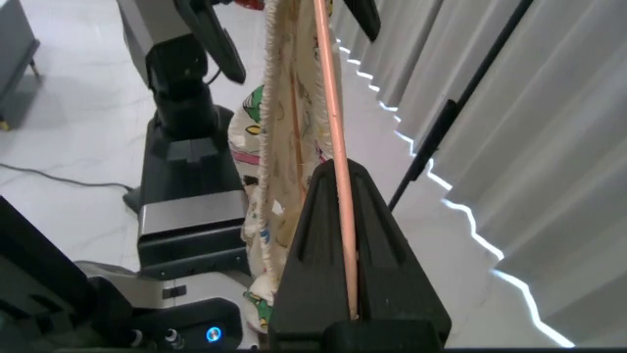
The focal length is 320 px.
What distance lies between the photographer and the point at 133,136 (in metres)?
1.519

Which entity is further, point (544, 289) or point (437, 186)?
point (437, 186)

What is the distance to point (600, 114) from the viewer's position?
0.994 meters

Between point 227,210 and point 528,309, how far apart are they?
4.533ft

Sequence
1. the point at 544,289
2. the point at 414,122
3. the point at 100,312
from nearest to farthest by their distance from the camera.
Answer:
the point at 100,312 < the point at 544,289 < the point at 414,122

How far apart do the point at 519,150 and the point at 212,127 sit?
49.10 inches

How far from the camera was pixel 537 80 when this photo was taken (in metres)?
1.164

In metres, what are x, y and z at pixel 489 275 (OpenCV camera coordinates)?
(0.776, 0.424, 1.370)

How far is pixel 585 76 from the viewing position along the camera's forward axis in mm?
1025

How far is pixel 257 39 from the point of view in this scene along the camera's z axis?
7.991 feet

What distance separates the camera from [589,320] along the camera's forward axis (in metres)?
1.069

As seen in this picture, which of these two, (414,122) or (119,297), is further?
(414,122)

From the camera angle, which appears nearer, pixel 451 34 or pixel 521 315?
pixel 521 315

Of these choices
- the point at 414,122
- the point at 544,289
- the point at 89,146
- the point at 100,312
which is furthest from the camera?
the point at 414,122

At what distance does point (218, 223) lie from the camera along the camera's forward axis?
16.88 inches

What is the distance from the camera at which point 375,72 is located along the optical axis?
7.355 ft

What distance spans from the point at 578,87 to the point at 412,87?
87.9 cm

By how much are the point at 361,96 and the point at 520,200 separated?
121.9 cm

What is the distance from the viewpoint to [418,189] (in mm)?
1653

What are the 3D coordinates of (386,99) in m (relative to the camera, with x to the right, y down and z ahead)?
(0.502, -0.521, 2.114)

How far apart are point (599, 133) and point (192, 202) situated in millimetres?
1236

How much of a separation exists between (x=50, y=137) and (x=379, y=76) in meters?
1.910

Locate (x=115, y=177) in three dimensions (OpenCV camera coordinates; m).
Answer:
(-0.837, 0.001, 1.344)
